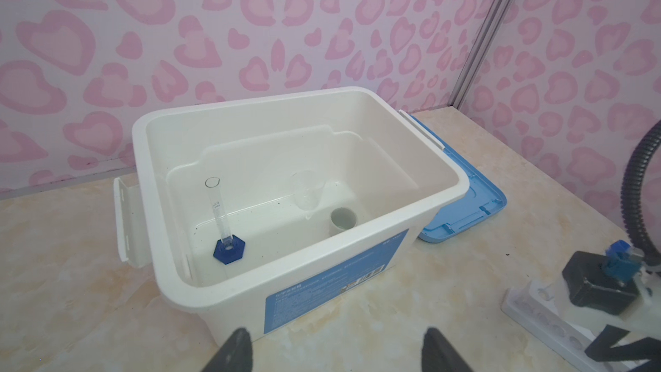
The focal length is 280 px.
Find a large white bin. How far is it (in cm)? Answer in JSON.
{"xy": [337, 132], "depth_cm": 47.5}
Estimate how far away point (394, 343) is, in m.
0.361
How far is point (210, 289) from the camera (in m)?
0.192
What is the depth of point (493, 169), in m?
0.675
